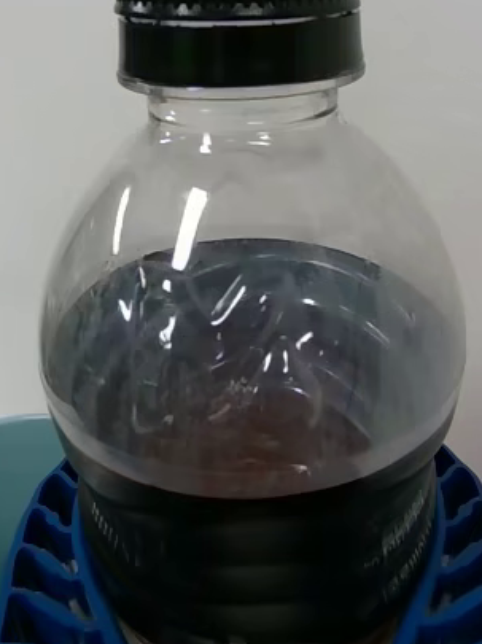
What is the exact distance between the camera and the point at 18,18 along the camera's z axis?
11.71 inches

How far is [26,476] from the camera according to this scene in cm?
37.2

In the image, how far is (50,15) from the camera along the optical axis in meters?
0.283

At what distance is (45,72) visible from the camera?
0.303 meters

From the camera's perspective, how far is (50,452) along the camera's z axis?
1.204 ft

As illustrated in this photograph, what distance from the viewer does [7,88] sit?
1.080ft

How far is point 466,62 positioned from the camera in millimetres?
209

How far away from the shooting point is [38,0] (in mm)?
283
